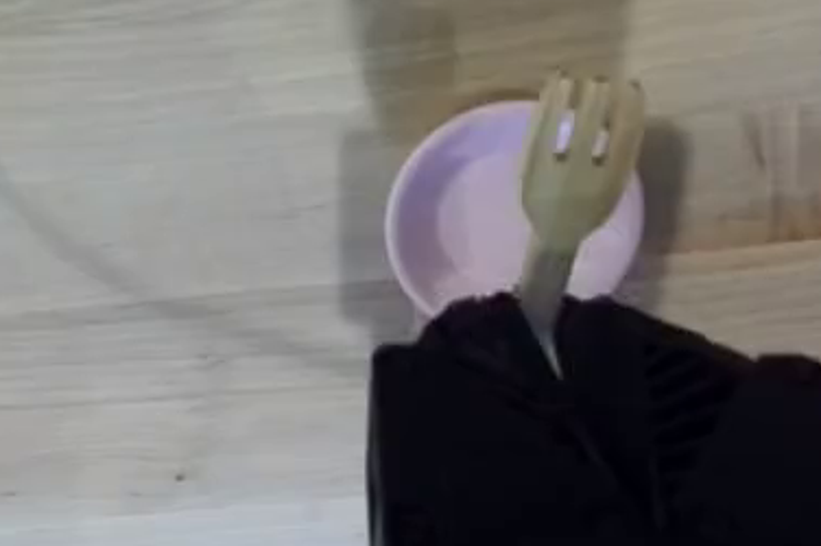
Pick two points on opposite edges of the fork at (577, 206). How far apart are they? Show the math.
Actual span ≈ 2.3 cm
Opposite edges: (520, 194), (610, 214)
Apparent span = √((610 − 520)² + (214 − 194)²) = 92 px
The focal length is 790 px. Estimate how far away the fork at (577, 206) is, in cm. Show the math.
Distance from the camera = focal length × actual span ÷ apparent span = 790 × 2.3 ÷ 92 = 19.7 cm
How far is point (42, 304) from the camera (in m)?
0.27
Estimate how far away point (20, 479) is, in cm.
30.5
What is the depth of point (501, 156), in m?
0.24
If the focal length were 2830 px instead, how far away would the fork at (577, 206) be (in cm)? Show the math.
Distance from the camera = focal length × actual span ÷ apparent span = 2830 × 2.3 ÷ 92 = 70.7 cm
